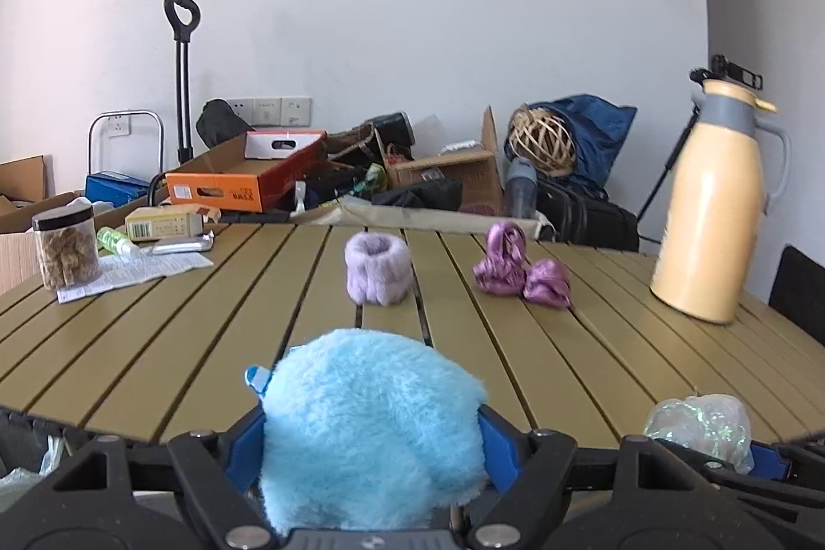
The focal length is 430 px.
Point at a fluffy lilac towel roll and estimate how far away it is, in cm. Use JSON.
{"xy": [378, 259], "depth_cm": 40.3}
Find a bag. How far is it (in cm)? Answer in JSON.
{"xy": [585, 220], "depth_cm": 69.6}
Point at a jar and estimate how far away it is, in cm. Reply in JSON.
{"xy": [64, 231], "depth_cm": 40.6}
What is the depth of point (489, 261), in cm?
44.9
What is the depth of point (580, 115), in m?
1.003
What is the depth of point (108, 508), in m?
0.059
